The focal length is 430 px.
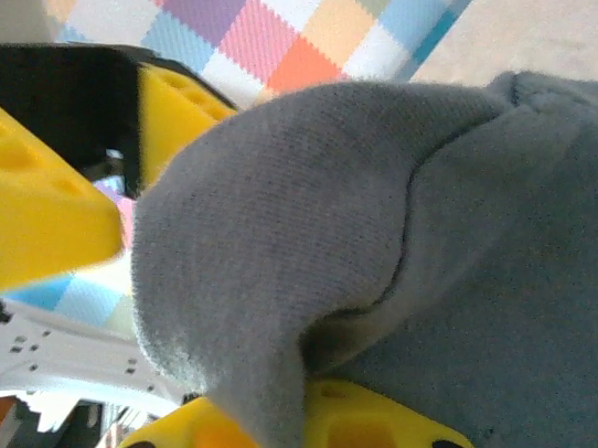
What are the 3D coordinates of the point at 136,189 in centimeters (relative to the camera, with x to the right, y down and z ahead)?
(-7.3, -1.5, 19.1)

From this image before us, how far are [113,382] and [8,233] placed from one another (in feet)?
1.240

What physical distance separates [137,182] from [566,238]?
163 millimetres

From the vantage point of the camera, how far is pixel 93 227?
99mm

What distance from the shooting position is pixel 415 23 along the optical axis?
2.230 ft

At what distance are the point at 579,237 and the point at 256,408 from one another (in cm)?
6.9

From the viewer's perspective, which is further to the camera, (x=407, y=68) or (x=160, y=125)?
(x=407, y=68)

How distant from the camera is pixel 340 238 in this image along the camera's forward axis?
0.201 feet

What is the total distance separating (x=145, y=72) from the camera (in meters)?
0.166

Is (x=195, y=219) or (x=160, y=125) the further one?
(x=160, y=125)

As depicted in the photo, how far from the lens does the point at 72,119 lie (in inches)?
6.58

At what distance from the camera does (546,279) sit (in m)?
0.085

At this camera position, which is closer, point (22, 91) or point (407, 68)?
point (22, 91)

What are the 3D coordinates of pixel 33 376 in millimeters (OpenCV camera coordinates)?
(-245, 141, 387)

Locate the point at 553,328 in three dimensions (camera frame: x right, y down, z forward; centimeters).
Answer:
(4.9, 2.0, 8.5)

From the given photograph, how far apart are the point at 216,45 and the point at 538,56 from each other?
40.1cm

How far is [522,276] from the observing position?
0.277 ft

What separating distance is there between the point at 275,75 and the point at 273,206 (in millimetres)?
628

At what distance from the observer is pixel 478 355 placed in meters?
0.084

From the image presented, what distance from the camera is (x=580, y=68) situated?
1.438 ft

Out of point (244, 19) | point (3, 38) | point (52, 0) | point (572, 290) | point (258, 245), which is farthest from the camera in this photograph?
point (244, 19)

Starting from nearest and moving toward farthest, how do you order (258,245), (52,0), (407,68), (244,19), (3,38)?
(258,245)
(3,38)
(52,0)
(244,19)
(407,68)
